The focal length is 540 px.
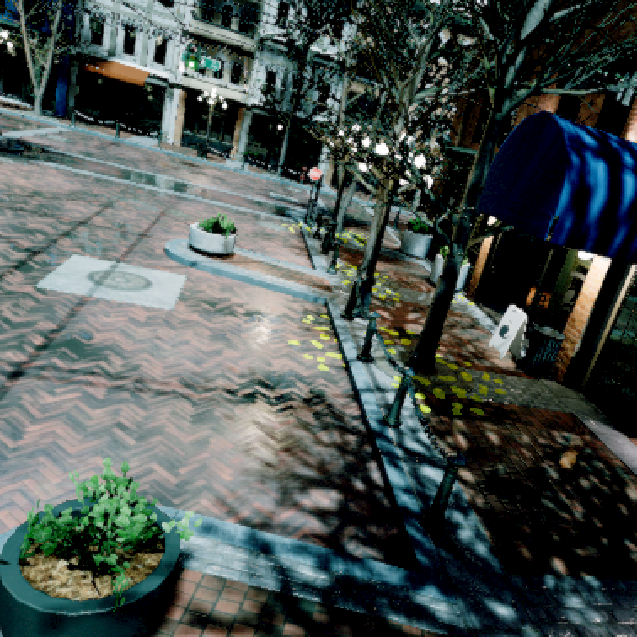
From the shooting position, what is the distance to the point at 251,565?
4494 mm

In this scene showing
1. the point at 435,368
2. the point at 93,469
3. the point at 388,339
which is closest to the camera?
the point at 93,469

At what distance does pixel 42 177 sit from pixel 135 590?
53.7 ft

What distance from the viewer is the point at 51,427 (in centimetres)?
600

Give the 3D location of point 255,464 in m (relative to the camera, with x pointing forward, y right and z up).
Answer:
(6.04, -0.65, -1.60)

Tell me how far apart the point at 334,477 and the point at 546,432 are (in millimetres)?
3900

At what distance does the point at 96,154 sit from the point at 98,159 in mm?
1309

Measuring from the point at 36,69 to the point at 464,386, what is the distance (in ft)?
107

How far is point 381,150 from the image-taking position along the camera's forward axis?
33.0 feet

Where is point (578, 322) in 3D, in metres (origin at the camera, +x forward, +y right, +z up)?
(9.82, 5.07, -0.08)

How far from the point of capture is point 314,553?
471cm

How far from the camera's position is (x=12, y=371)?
271 inches

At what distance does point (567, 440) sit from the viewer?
787cm

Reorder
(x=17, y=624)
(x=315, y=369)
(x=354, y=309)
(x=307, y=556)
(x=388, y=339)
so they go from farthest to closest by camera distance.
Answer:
(x=354, y=309), (x=388, y=339), (x=315, y=369), (x=307, y=556), (x=17, y=624)

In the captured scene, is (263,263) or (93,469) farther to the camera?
(263,263)

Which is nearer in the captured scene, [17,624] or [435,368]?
[17,624]

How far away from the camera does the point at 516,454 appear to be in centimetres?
715

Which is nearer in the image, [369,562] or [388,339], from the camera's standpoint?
[369,562]

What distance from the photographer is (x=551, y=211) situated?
5209 mm

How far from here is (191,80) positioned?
33.2m

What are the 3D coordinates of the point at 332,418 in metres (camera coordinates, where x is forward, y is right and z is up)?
(7.31, 0.24, -1.36)

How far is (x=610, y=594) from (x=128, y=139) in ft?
103

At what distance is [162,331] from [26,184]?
9622 mm
